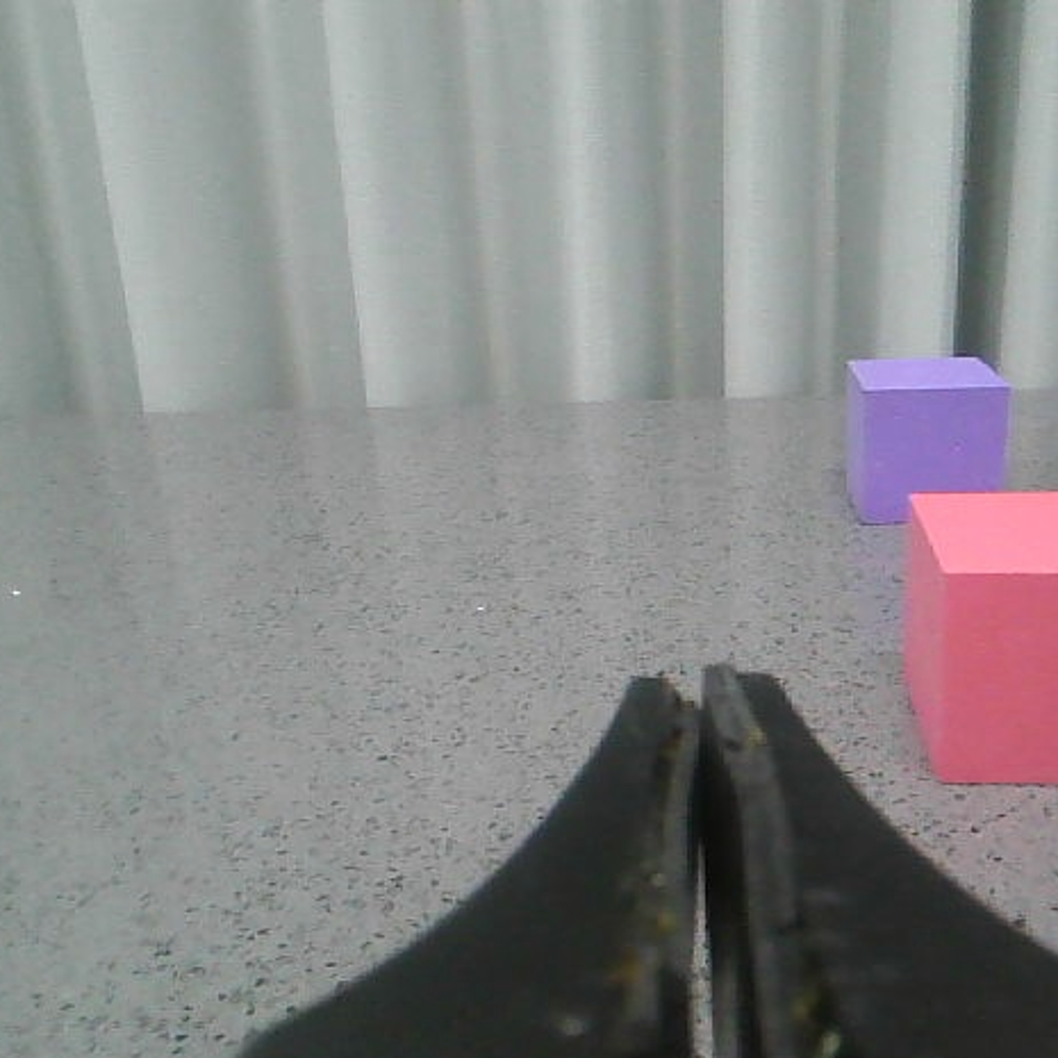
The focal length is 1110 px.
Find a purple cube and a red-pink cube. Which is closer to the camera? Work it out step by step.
Purple cube: at (924, 419), depth: about 46.9 cm
Red-pink cube: at (1045, 597), depth: about 27.7 cm
Compare the depths: 27.7 < 46.9
Closer to the camera: red-pink cube
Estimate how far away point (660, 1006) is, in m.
0.063
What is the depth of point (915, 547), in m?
0.320
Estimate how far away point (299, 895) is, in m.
0.261
